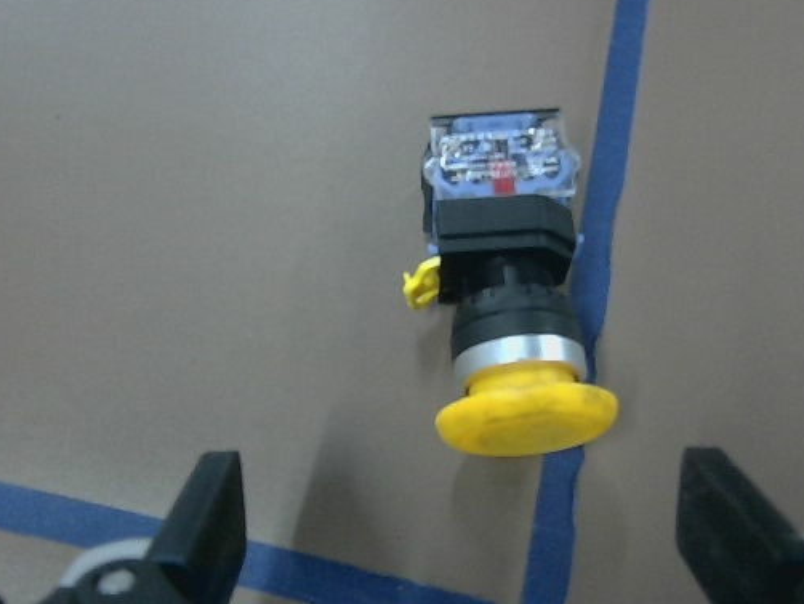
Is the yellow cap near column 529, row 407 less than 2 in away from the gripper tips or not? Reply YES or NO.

YES

